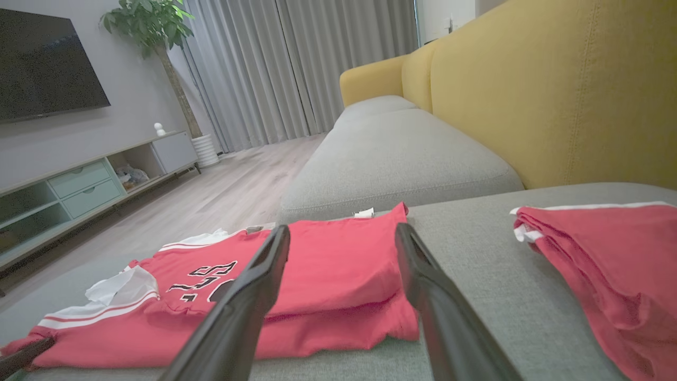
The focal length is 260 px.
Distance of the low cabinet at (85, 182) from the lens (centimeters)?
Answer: 175.7 centimeters
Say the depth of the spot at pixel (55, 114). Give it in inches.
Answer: 71.9 inches
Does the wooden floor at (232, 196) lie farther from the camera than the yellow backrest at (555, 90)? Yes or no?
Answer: yes
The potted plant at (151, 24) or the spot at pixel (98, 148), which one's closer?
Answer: the spot at pixel (98, 148)
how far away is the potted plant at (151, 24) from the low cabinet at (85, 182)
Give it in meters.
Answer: 1.847 meters
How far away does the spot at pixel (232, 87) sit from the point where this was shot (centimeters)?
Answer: 347.5 centimeters
